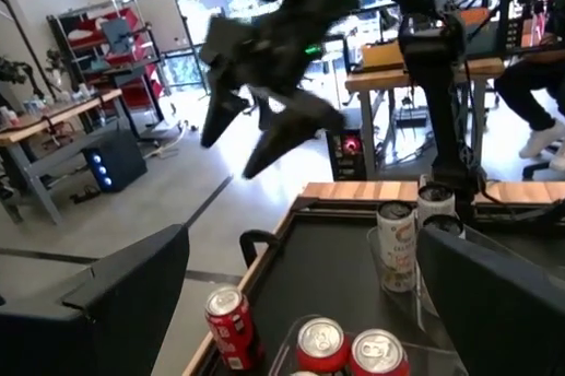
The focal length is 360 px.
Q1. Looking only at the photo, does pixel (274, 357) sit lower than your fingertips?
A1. Yes.

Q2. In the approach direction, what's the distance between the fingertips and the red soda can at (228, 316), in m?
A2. About 0.303 meters.

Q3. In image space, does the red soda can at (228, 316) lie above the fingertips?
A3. No.

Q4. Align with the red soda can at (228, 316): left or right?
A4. Left.

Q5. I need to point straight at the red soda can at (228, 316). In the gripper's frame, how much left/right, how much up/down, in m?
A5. 0.071 meters left / 0.289 meters down.

